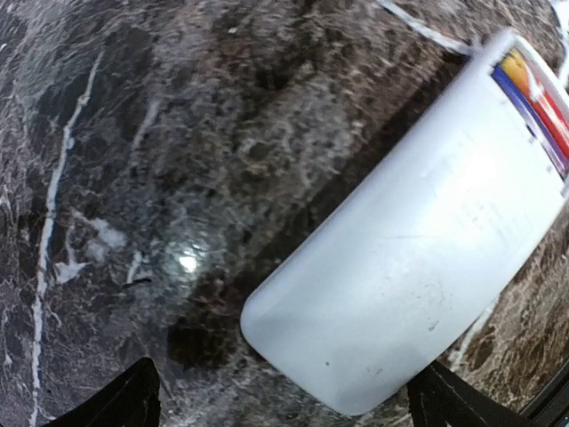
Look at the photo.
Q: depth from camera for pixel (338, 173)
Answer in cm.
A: 8.9cm
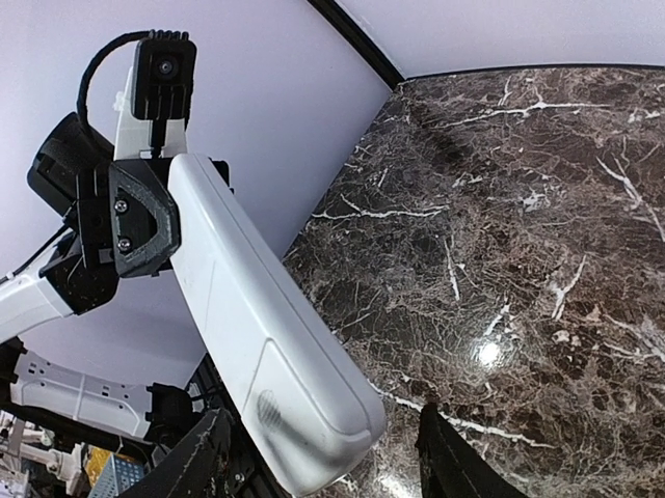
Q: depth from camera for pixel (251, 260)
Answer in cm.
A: 10.1cm
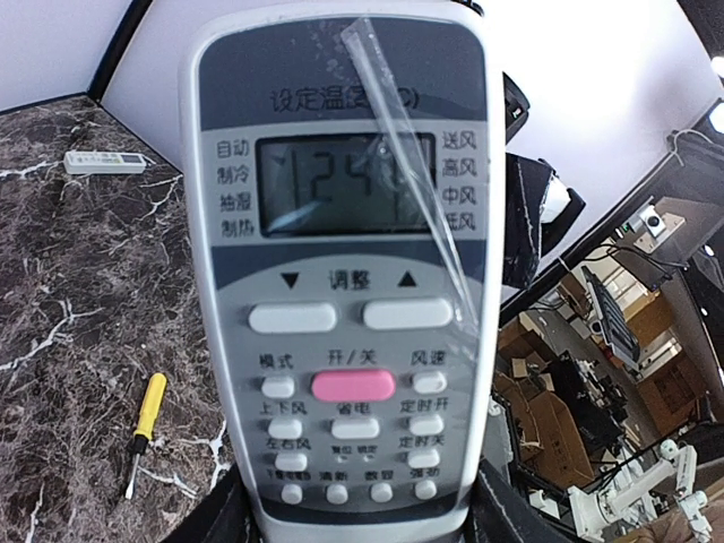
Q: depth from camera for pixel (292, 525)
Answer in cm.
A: 7.8cm
